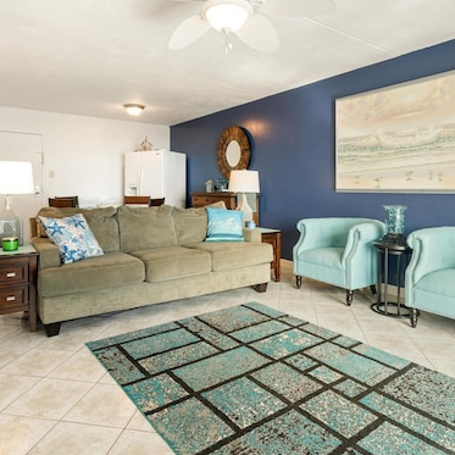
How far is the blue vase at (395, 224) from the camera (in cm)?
326.2
